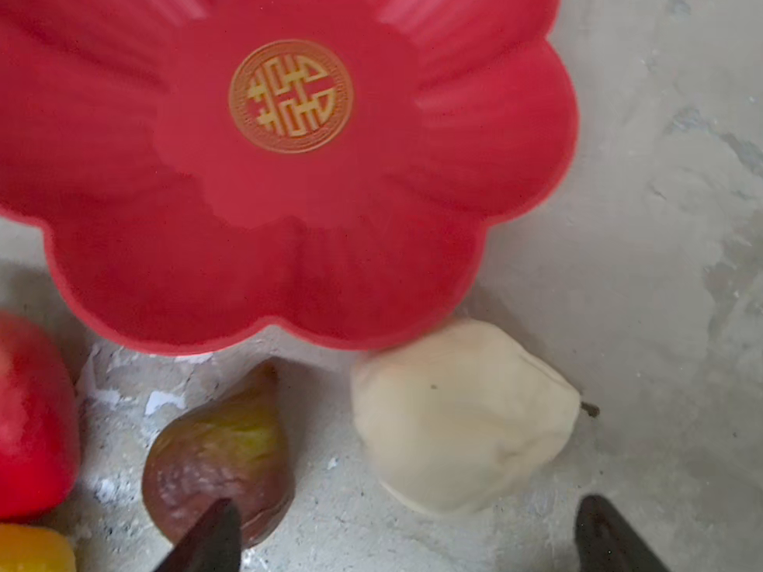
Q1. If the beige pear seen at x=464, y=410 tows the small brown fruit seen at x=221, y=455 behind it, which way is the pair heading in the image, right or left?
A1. right

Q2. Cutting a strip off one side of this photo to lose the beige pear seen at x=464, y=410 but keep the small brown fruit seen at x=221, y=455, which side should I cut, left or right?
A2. right

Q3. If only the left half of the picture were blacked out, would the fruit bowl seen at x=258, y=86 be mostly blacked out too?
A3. yes

